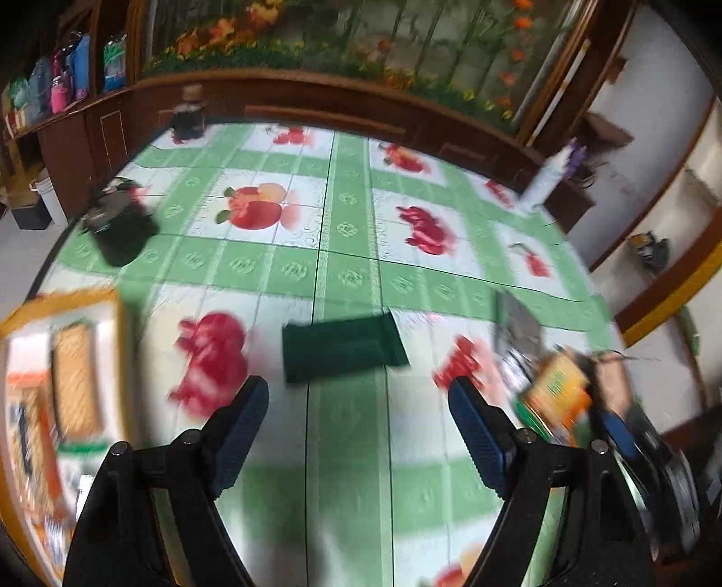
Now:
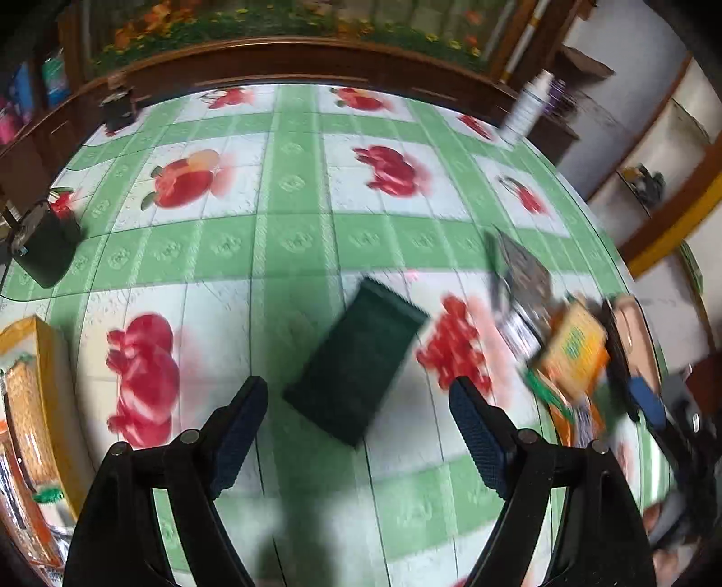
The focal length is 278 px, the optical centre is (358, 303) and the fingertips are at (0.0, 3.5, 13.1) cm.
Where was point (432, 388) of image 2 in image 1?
[442, 402]
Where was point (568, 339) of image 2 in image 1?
[552, 380]
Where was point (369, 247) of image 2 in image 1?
[405, 291]
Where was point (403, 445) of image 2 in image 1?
[416, 443]
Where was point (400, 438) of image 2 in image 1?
[415, 437]
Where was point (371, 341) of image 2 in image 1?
[400, 361]
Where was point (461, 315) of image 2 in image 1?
[468, 352]
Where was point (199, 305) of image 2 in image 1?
[270, 314]
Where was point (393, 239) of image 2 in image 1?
[423, 287]
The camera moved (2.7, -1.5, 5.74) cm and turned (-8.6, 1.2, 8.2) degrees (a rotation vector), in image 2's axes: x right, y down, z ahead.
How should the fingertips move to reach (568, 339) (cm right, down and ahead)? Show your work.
Match in image 1: (552, 380)
Lens distortion: too large to triangulate
Depth by eye ≈ 17.9 cm
Right of the camera ≈ 17.3 cm
Down from the camera ≈ 3.0 cm
From the fingertips = (right, down, depth) - fingertips = (17.3, 3.0, 17.9) - (0.0, 3.5, 13.1) = (17.3, -0.5, 4.8) cm
Would closing now pinch that exact spot? no
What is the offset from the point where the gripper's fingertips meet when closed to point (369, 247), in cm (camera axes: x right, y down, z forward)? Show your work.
Match in image 1: (405, 291)
Lens distortion: small
Corrected for the turn = (405, 291) rotated by (8.6, -1.2, -8.2) degrees = (395, 243)
Disparity in x = 395 - 369 = 26 px
Pixels from centre = 395 - 358 = 37 px
Depth = (focal length × move right - pixels from centre × move ahead) / disparity = (278 × 2.7 - 37 × 5.74) / 26 = (750.6 - 212.38) / 26 = 538.22 / 26 = 20.7 cm
Right of the camera = (x - centre x) × depth / focal length = (369 - 358) × 20.7 / 278 = 0.8 cm
Down from the camera = (y - centre y) × depth / focal length = (247 - 303) × 20.7 / 278 = -4.2 cm
From the fingertips = (right, down, depth) - fingertips = (0.8, -4.2, 20.7) - (0.0, 3.5, 13.1) = (0.8, -7.7, 7.6) cm
Would closing now pinch that exact spot? no
